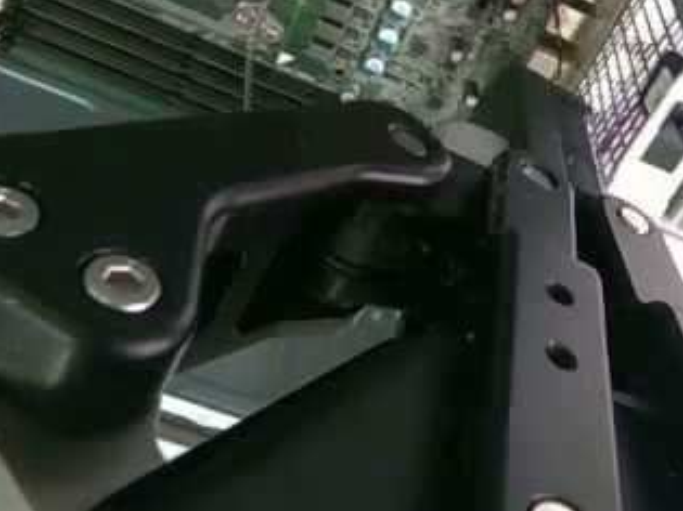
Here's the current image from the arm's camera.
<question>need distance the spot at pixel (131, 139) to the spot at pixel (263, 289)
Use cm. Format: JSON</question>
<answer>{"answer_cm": 2.6}</answer>
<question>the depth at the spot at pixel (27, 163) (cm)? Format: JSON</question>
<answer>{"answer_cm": 8.5}</answer>
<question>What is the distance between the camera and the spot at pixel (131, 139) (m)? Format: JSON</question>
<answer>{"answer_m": 0.094}</answer>
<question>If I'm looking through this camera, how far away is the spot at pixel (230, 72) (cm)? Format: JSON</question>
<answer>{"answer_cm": 37.6}</answer>
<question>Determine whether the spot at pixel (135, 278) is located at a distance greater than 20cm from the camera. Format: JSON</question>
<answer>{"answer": false}</answer>
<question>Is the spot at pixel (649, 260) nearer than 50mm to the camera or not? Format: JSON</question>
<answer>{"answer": false}</answer>
